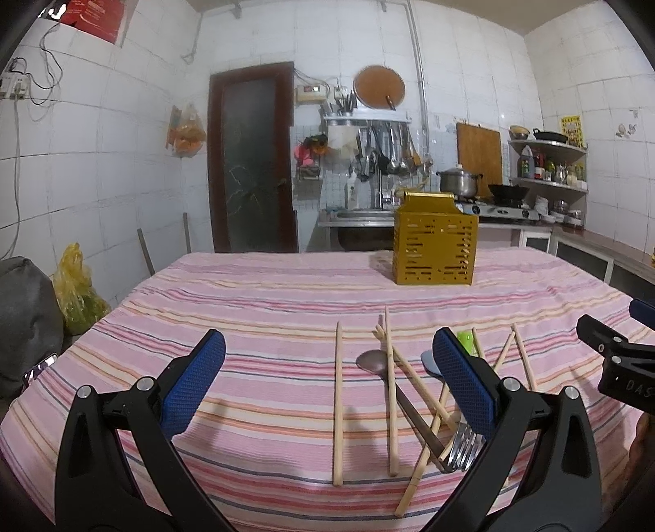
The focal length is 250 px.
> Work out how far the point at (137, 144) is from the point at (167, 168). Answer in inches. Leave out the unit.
14.6
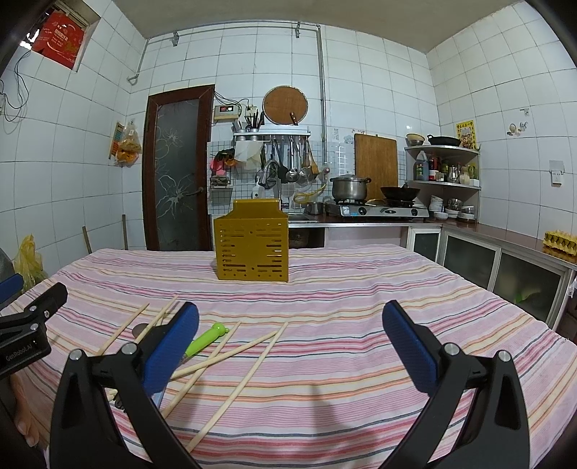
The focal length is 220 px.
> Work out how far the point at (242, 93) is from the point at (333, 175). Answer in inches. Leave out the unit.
41.0
